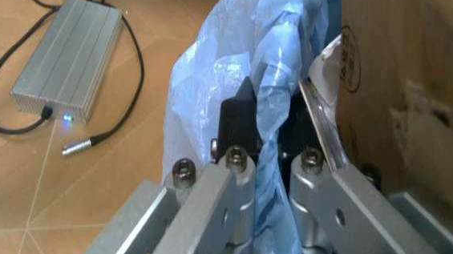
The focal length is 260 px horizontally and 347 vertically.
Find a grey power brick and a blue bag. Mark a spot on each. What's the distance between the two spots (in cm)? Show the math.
Grey power brick: at (67, 67), depth: about 56.3 cm
Blue bag: at (224, 59), depth: about 14.7 cm
Difference in the image plane: about 36.2 cm
Depth difference = 56.3 - 14.7 = 41.6 cm
Distance = sqrt(difference in the image plane^2 + depth difference^2) = sqrt(36.2^2 + 41.6^2) = 55.1 cm
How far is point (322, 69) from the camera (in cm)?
13.4
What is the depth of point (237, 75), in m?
0.139
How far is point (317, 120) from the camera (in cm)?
10.5
